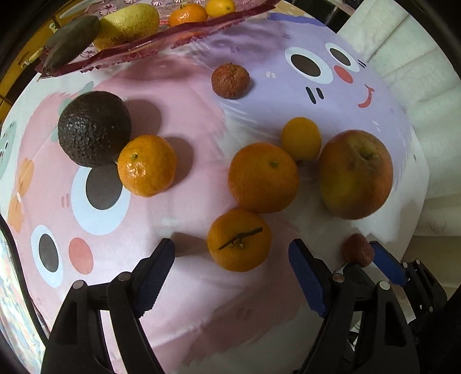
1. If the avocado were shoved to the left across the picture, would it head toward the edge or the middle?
The edge.
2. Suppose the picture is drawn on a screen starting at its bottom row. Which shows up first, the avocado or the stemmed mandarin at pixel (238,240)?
The stemmed mandarin.
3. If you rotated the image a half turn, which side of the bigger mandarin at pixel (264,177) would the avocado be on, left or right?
Right.
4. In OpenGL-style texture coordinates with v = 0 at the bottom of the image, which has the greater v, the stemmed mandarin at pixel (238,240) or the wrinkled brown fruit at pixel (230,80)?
The wrinkled brown fruit.
